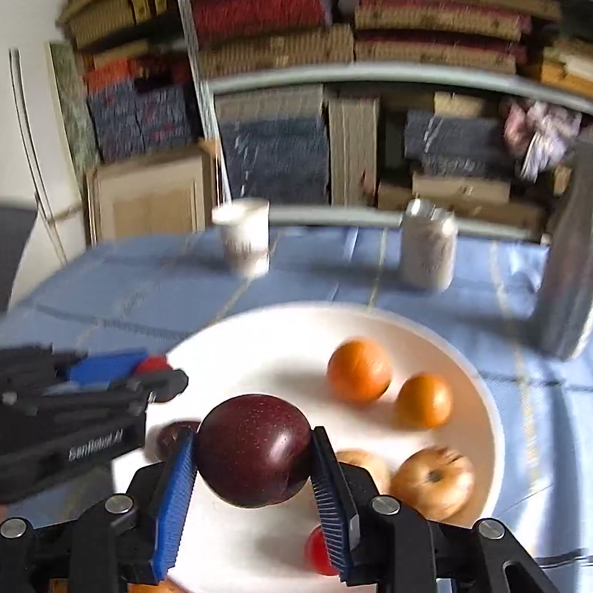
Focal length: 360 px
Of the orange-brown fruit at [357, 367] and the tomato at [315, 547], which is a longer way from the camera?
Looks like the orange-brown fruit.
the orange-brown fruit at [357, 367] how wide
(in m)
It measures about 0.047 meters.
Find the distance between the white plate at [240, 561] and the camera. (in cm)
Estimated at 18.1 centimeters.
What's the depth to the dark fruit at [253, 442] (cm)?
I'd say 10.4 centimeters.
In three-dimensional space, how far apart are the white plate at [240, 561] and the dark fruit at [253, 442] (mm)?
Approximately 122 millimeters.
